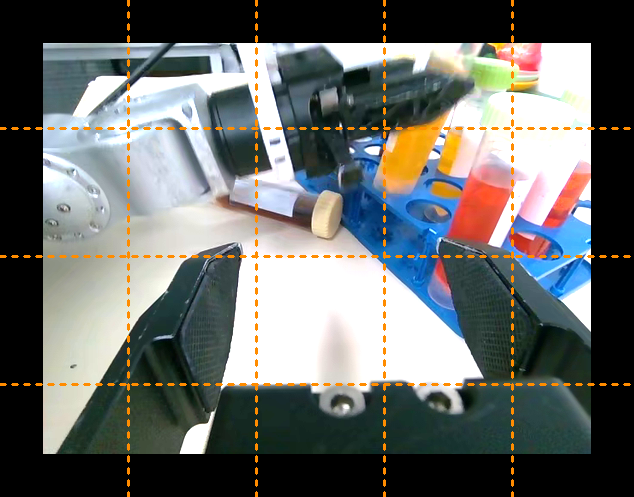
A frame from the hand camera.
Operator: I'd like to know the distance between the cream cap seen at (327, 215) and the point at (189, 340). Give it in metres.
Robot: Just about 0.180 m.
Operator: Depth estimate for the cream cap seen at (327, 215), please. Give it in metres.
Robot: It's 0.236 m away.
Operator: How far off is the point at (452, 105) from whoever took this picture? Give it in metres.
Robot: The camera is 0.178 m from the point at (452, 105).
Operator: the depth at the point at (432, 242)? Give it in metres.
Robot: About 0.192 m from the camera.
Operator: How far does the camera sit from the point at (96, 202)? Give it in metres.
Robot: Roughly 0.160 m.
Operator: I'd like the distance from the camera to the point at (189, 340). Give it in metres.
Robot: It's roughly 0.064 m from the lens.
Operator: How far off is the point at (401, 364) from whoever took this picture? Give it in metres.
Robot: It's 0.172 m away.
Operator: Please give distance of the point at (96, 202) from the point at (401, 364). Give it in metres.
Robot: About 0.170 m, straight-line.
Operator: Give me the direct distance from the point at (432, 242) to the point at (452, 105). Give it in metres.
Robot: Around 0.075 m, point to point.
